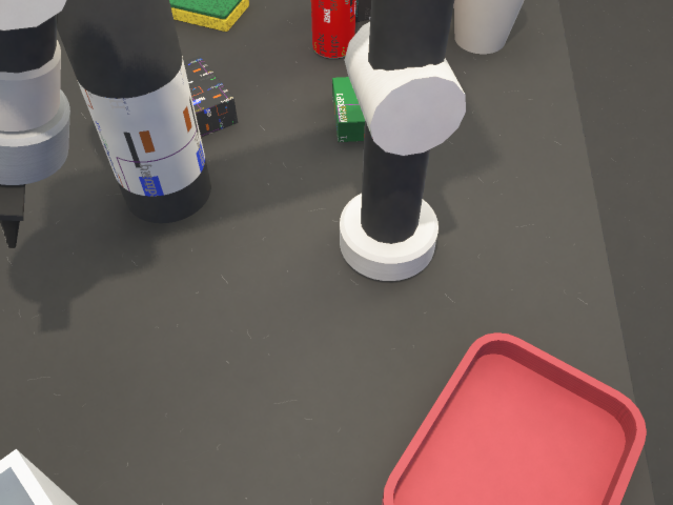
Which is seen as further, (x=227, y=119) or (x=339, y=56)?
(x=339, y=56)

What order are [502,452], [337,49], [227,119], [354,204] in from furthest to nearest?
[337,49] → [227,119] → [354,204] → [502,452]

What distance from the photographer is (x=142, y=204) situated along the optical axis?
613 mm

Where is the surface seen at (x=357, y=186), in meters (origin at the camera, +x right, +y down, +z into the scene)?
(0.021, -0.068, 0.662)

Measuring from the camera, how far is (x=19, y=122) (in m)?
0.374

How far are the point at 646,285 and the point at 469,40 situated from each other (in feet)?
3.039

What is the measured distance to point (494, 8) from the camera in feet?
2.418

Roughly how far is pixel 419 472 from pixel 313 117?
0.414m

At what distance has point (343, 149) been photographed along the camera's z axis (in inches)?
27.36

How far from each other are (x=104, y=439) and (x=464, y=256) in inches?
13.86

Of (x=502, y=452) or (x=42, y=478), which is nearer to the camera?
(x=42, y=478)

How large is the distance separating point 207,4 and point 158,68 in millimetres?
364

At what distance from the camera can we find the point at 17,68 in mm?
347

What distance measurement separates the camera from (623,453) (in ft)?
1.594

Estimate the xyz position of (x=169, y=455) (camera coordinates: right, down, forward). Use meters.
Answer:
(-0.128, 0.156, 0.492)

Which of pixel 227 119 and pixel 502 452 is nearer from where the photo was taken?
pixel 502 452

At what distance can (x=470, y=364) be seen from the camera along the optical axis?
0.519 meters

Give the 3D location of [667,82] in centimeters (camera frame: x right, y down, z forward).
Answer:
(98.5, -50.6, 189.9)

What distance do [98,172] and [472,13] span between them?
46.3cm

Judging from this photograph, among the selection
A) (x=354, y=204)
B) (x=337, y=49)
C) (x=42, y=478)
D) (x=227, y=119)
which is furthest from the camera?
(x=337, y=49)

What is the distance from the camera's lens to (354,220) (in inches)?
23.17

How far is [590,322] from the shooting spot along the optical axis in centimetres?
56.3

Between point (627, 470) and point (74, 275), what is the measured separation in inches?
19.38
